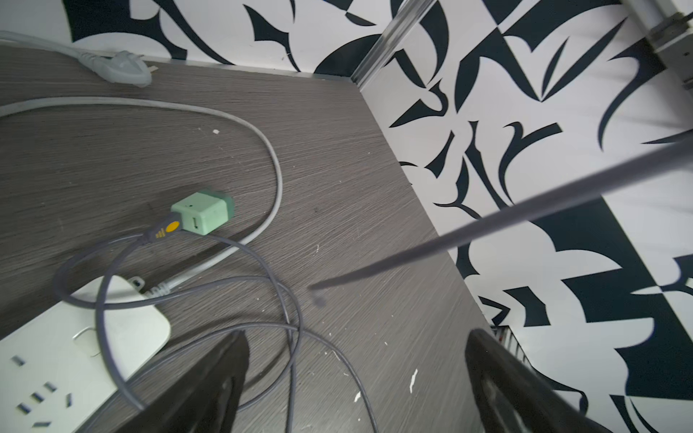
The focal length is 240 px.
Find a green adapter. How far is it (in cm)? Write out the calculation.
Pixel: (205, 209)
Endpoints: (195, 192), (214, 229)
Span in the image = sqrt((214 - 195)^2 + (229 - 192)^2) = 42 px
True span: about 4.6 cm
Depth = focal length * true span / span in the image = 240 * 4.6 / 42 = 26.3 cm
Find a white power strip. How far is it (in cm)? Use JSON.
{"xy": [66, 376], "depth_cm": 16.7}
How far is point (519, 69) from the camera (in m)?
0.475
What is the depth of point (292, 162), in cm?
41.0
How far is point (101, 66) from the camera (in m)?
0.260
